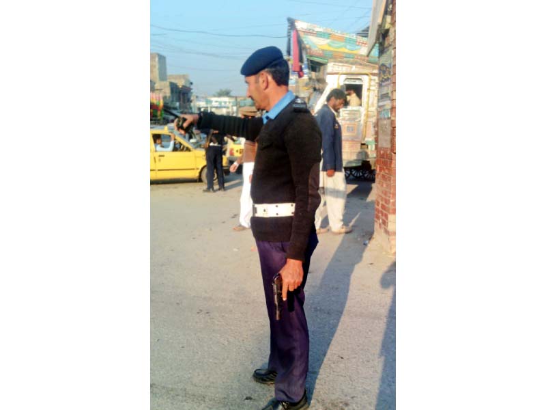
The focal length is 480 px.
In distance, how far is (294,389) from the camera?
2.69 m

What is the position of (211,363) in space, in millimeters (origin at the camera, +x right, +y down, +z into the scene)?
(-430, 1105, 3375)

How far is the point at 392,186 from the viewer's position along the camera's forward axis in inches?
220

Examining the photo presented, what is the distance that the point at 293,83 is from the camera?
19.2 meters

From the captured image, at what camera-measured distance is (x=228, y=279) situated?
17.4 ft

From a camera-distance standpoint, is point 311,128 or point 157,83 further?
point 157,83

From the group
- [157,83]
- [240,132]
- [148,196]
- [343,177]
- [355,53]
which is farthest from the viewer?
[157,83]

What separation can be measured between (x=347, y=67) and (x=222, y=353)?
10.2 metres

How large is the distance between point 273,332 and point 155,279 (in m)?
2.81

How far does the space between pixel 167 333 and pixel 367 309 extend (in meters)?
1.73

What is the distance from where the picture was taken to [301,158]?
93.7 inches

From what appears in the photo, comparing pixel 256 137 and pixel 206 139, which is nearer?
pixel 256 137

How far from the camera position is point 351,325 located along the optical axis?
13.0ft

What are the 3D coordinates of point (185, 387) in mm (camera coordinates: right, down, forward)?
(-555, 1159, 3088)

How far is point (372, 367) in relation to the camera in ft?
10.7

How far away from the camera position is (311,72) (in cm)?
1664

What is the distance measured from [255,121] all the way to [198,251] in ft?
12.9

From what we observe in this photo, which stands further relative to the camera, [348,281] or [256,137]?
[348,281]

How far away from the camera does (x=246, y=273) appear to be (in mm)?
5461

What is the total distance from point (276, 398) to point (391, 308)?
73.6 inches

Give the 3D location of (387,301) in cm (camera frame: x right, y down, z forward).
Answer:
(105, 89, 446)

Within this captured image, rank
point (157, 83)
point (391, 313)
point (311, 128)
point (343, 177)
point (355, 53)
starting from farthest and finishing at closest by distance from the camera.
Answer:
point (157, 83) > point (355, 53) > point (343, 177) > point (391, 313) > point (311, 128)

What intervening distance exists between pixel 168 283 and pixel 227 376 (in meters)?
2.18
